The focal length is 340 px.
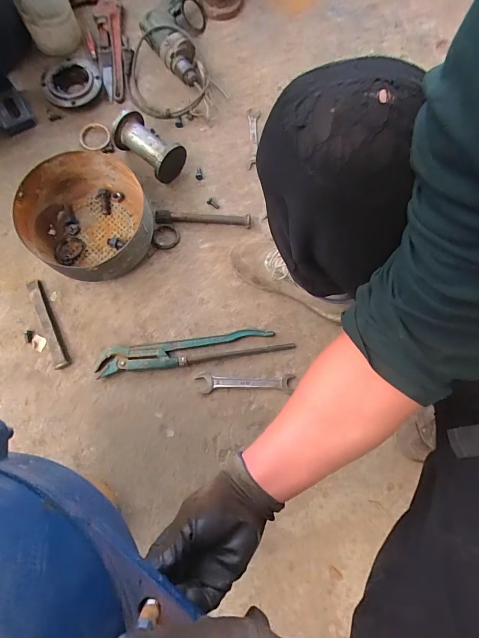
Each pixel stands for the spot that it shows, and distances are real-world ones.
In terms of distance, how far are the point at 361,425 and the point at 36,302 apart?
27.50 inches

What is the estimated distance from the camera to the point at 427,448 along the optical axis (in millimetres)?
664

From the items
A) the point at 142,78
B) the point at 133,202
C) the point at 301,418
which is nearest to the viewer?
the point at 301,418

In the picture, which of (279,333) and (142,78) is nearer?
(279,333)

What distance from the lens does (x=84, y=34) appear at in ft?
2.86

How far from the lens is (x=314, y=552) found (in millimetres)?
658

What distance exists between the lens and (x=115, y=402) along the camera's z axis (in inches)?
27.86

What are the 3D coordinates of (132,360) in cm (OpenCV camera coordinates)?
(-22.1, 8.6, 70.8)

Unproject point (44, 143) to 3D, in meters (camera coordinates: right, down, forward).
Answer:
(-0.459, -0.412, 0.797)

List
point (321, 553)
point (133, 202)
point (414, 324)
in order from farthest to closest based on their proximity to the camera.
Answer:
point (133, 202) > point (321, 553) > point (414, 324)

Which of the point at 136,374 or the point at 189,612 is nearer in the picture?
the point at 189,612

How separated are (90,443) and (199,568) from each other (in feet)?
1.33

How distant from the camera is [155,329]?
0.74 metres

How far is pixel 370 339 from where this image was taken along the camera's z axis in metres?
0.33

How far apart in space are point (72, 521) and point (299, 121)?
0.39m

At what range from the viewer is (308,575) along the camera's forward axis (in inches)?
25.84

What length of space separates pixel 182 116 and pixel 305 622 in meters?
1.12

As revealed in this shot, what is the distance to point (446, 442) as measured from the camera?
1.318ft

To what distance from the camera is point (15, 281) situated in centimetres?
75.5

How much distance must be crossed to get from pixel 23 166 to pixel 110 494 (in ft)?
2.47

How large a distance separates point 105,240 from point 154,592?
0.67 metres

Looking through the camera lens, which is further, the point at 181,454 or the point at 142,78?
the point at 142,78

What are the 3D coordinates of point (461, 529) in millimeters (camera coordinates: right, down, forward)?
(230, 218, 356)
